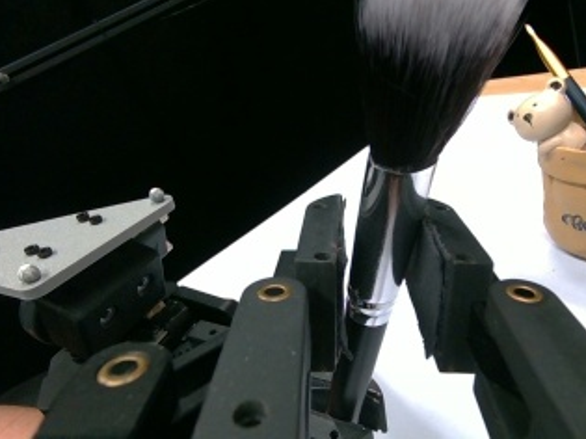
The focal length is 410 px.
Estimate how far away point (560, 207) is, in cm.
22.3
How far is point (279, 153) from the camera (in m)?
0.975
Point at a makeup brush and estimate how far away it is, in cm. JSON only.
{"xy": [412, 88], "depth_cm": 7.0}
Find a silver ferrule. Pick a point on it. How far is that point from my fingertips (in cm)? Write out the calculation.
Where the fingertips would meet: pixel (373, 239), depth ~ 11.2 cm
Silver ferrule: pixel (395, 192), depth ~ 8.4 cm
Ahead = object depth - fingertip depth = 8.4 - 11.2 = -2.8 cm
Right of the fingertips ~ 0.2 cm
Down from the fingertips ~ -1.1 cm
Straight-line distance = sqrt(ahead**2 + right**2 + down**2) = sqrt((-2.8)**2 + 0.2**2 + (-1.1)**2) = 3.0 cm
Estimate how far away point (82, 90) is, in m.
0.749
